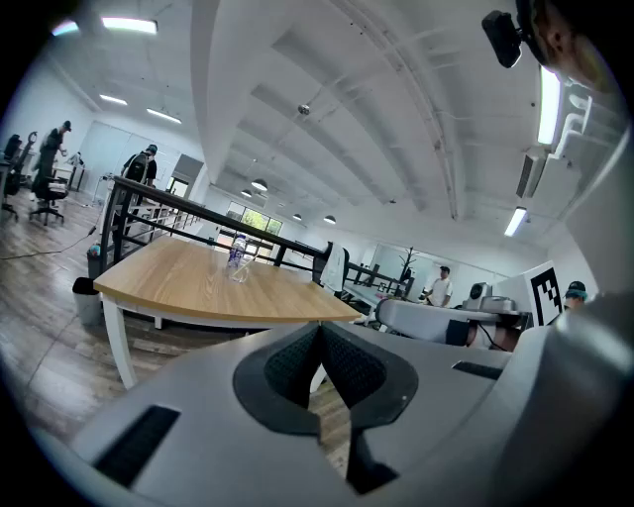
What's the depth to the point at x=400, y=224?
5082 millimeters
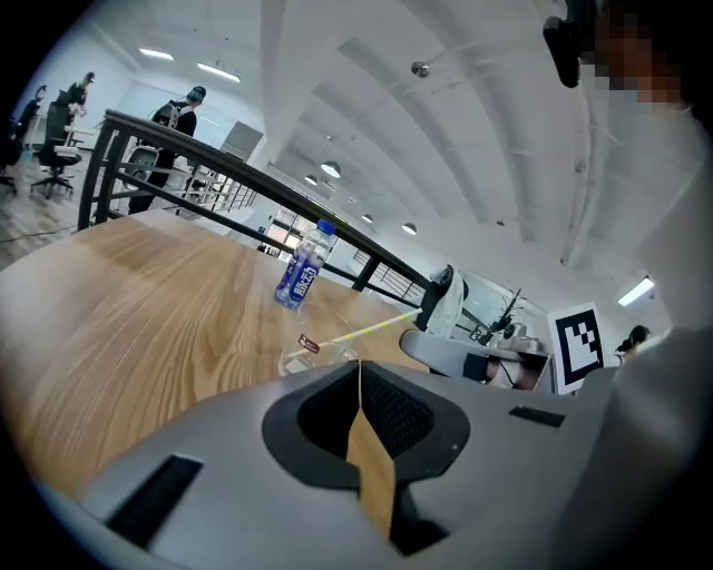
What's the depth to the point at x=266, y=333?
264 millimeters
